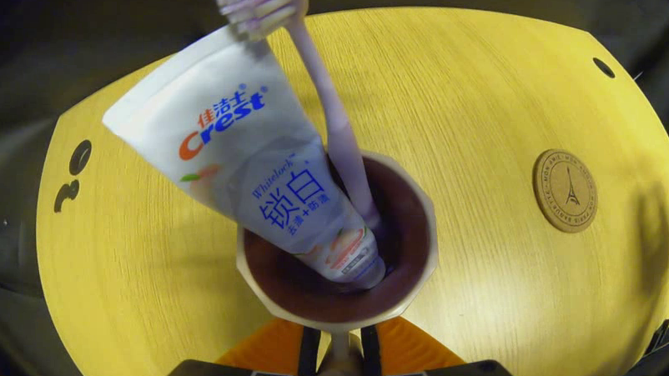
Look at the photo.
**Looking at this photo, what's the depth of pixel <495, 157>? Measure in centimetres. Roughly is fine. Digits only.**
20

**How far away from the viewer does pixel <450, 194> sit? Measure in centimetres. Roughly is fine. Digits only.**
20

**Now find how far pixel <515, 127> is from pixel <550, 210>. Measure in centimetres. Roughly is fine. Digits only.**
10

